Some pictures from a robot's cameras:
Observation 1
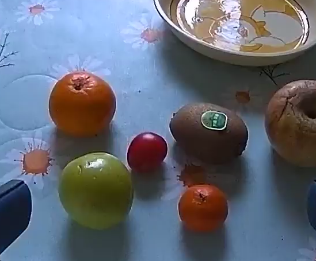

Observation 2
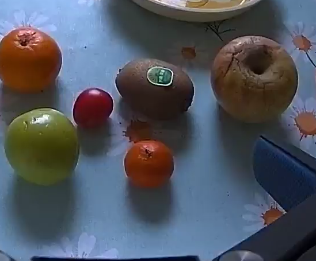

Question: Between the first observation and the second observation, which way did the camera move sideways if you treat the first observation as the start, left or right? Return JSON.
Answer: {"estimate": "right"}

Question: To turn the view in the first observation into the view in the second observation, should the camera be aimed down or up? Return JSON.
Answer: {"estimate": "down"}

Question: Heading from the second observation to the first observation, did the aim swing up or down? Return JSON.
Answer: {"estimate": "up"}

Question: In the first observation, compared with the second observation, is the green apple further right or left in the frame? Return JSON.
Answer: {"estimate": "right"}

